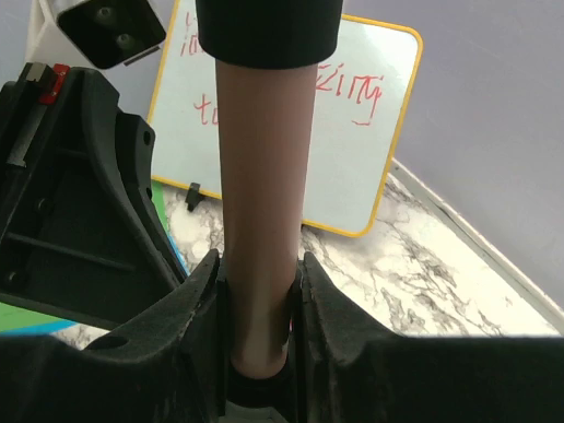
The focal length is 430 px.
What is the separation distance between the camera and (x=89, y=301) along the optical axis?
6.51 inches

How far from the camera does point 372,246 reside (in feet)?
1.957

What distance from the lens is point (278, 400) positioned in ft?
0.402

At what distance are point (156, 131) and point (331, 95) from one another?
0.835 ft

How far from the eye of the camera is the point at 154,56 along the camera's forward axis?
2.209 ft

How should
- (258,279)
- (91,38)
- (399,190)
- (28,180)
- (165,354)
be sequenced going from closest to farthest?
(165,354), (258,279), (28,180), (91,38), (399,190)

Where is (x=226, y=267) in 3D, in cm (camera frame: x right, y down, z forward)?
(-1.3, 1.4, 10.5)

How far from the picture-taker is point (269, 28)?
0.067m

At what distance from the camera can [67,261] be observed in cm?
17.0

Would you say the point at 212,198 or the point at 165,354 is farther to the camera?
the point at 212,198

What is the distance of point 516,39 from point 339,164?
26.3 cm

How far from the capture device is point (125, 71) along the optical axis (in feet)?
2.193

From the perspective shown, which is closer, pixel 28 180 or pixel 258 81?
pixel 258 81

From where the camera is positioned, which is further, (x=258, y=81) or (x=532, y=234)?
(x=532, y=234)

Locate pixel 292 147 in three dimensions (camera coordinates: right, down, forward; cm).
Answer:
(0.2, -1.2, 8.2)

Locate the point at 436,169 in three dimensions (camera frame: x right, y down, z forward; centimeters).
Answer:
(25.0, -6.7, 68.9)

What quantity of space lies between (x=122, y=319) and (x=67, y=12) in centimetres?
13.7

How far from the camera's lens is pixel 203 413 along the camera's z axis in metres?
0.088

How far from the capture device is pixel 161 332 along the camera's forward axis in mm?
80

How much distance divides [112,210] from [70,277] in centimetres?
3.0

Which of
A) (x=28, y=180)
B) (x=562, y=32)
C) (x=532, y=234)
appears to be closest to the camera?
(x=28, y=180)

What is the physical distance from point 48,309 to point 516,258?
602mm

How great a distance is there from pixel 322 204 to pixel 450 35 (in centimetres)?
30.3
